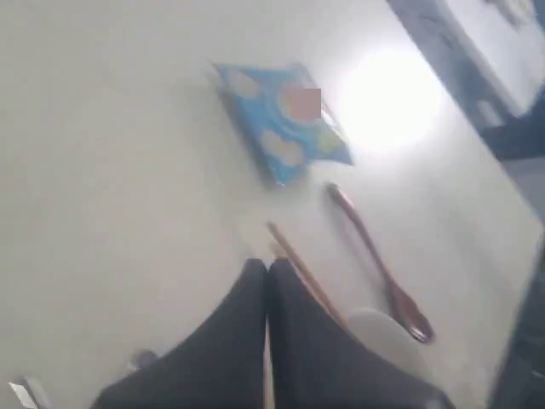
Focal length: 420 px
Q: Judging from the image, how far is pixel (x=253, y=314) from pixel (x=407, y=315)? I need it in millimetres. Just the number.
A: 385
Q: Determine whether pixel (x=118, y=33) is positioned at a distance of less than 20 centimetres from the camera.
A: No
